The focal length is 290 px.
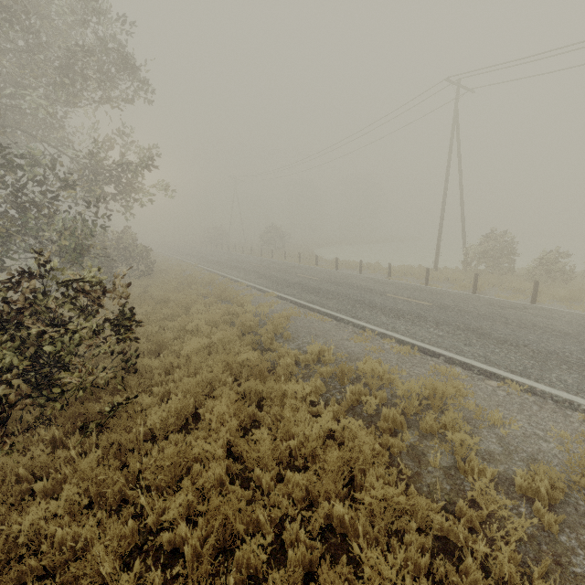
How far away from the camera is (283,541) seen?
3582 millimetres

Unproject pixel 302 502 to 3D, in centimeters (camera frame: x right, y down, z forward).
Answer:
(13, 286, 398)

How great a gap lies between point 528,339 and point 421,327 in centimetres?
277

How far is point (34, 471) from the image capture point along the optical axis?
449 cm

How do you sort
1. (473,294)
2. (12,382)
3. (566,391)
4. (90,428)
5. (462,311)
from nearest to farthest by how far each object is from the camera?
(12,382) → (90,428) → (566,391) → (462,311) → (473,294)

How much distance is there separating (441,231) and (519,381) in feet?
52.9

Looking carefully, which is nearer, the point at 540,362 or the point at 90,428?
the point at 90,428

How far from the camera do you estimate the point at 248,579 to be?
3211 mm

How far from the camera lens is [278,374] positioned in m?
6.83

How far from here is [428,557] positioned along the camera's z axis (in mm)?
3115

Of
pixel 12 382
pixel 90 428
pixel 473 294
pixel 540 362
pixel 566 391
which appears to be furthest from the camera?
pixel 473 294

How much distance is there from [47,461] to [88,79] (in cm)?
1326

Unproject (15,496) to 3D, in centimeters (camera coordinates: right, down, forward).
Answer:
(-389, 286, 410)

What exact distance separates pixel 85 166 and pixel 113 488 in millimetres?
13286

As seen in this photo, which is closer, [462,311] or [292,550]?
[292,550]

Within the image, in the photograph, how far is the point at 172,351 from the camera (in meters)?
8.62

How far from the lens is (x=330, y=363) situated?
771 centimetres

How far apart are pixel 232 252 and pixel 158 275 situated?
17.6m

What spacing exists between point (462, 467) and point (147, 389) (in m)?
6.23

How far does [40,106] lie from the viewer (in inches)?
403

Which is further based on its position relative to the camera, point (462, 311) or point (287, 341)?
point (462, 311)

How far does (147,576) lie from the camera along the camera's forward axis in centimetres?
317
